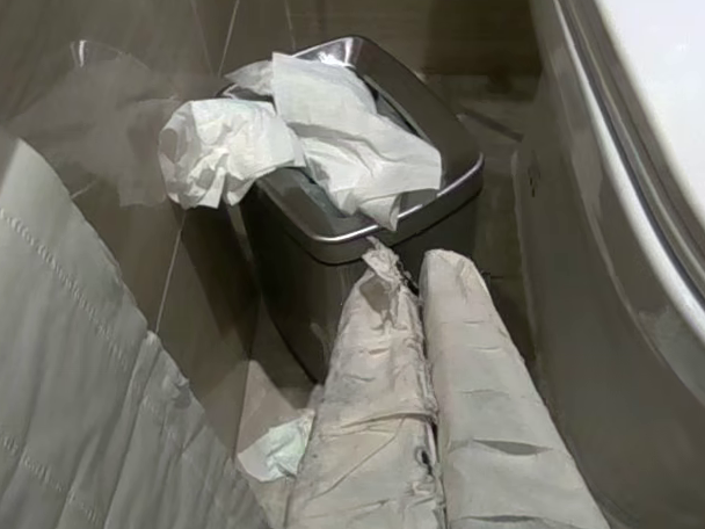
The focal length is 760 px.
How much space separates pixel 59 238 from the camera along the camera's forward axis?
0.747ft

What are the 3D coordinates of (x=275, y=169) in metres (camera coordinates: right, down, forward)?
(-0.065, -0.078, 0.639)

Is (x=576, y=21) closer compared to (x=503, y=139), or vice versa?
(x=576, y=21)

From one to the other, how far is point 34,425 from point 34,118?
228mm

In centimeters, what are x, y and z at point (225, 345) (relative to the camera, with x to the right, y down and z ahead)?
(-13.5, 8.5, 78.9)

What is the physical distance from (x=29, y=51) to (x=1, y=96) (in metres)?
0.038

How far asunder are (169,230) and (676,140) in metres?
0.382

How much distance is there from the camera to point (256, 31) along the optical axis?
930mm

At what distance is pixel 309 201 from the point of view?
0.625 m

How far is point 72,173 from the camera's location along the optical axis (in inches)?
17.21

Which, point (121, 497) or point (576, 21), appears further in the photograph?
point (576, 21)

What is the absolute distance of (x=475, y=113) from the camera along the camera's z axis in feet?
3.707

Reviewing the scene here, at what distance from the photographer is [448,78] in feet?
3.869

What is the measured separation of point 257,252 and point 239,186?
0.293 ft

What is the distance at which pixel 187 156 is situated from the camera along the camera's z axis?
60.1 cm

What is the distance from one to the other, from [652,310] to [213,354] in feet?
1.461

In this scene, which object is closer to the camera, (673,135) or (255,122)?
(673,135)

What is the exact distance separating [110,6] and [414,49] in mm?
716

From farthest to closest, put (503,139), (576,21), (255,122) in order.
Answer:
(503,139), (255,122), (576,21)

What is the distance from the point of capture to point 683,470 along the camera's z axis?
0.592 metres

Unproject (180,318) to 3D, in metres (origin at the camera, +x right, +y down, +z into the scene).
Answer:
(-0.147, 0.046, 0.639)

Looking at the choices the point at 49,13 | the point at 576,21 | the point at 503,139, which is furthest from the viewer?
the point at 503,139

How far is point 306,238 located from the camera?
0.601m
